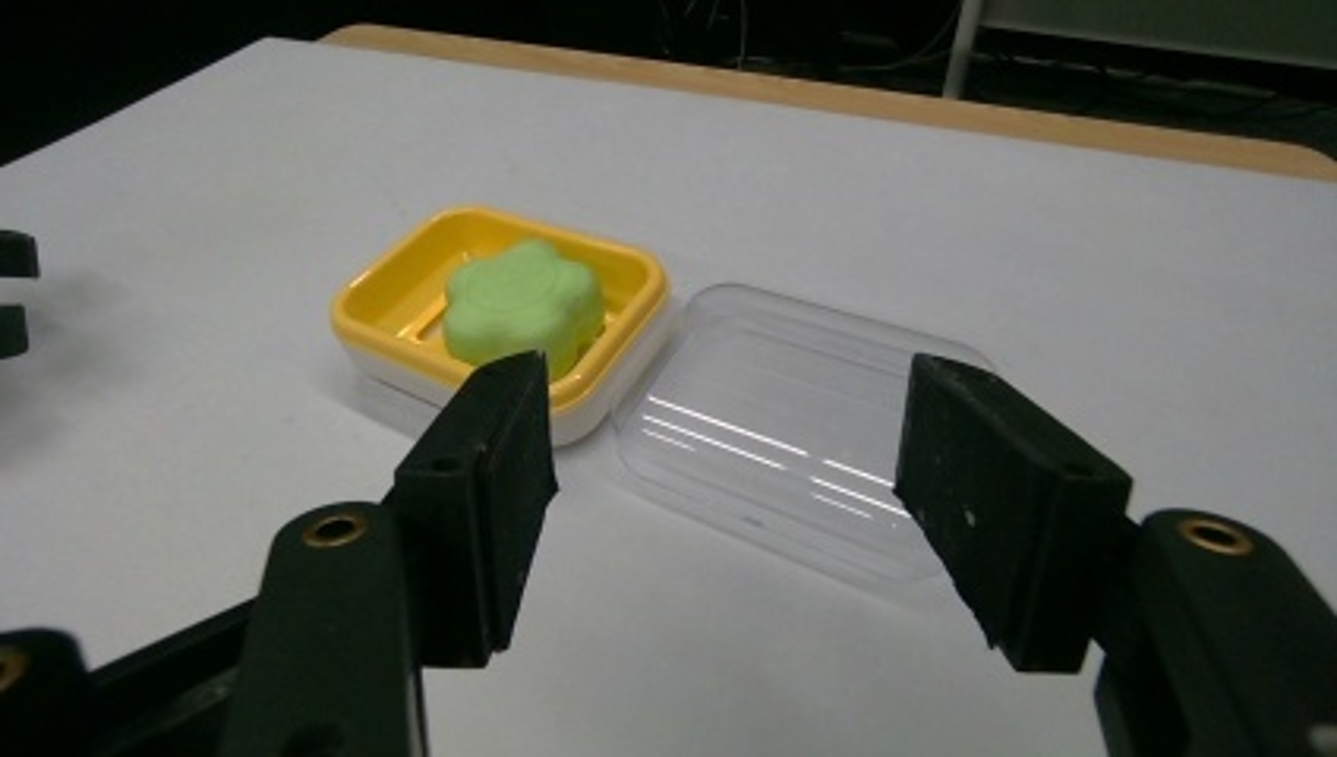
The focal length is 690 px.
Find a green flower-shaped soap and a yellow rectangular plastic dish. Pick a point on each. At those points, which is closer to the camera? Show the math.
Green flower-shaped soap: at (521, 294), depth ≈ 26.4 cm
Yellow rectangular plastic dish: at (386, 307), depth ≈ 30.7 cm
Comparison: 26.4 < 30.7
Closer: green flower-shaped soap
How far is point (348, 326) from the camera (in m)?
0.28
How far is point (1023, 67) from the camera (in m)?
1.77
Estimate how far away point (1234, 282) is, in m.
0.30
